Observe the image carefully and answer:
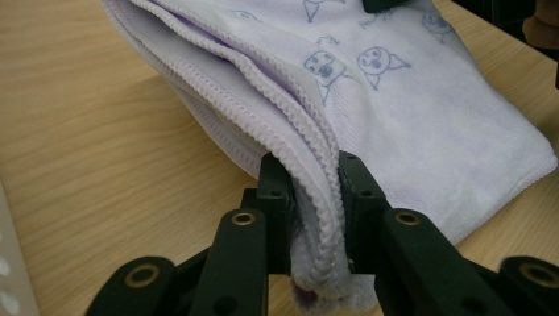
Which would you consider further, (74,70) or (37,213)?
(74,70)

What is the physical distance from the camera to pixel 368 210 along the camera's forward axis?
77mm

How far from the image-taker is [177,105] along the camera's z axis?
0.18 metres

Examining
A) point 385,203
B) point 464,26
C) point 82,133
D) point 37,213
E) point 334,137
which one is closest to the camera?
point 385,203

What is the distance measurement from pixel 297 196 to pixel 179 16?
0.272 feet

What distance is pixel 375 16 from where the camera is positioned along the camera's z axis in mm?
181

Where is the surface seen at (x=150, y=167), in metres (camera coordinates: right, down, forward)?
(-0.070, 0.005, 0.155)

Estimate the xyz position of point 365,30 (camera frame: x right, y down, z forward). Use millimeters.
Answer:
(53, -78, 175)

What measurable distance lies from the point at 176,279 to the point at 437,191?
119 mm

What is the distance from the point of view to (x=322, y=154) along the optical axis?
0.302ft

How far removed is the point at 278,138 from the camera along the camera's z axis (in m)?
0.09

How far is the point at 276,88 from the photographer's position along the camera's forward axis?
9.7cm

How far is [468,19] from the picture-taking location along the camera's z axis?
316 millimetres

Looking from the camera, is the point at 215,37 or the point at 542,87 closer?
the point at 215,37

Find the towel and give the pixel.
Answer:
(396, 99)

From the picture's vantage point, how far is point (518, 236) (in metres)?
0.17

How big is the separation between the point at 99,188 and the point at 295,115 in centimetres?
11.3
